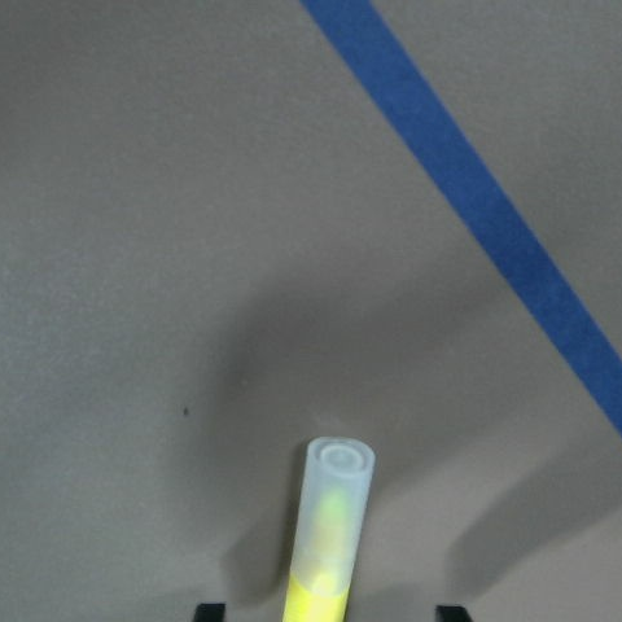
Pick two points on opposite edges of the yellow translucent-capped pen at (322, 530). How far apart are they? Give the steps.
Real span ≈ 1.6 cm
Endpoints: (296, 527), (360, 536)
Span in pixels = √((360 - 296)² + (536 - 527)²) = 65 px
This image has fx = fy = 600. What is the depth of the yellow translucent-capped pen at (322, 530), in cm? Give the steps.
Depth = focal length · real span / span in pixels = 600 · 1.6 / 65 = 14.8 cm
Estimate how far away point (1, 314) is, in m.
0.133
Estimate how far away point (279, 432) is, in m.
0.145
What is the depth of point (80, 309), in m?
0.133
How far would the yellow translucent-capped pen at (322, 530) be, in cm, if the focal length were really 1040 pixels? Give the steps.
Depth = focal length · real span / span in pixels = 1040 · 1.6 / 65 = 25.6 cm
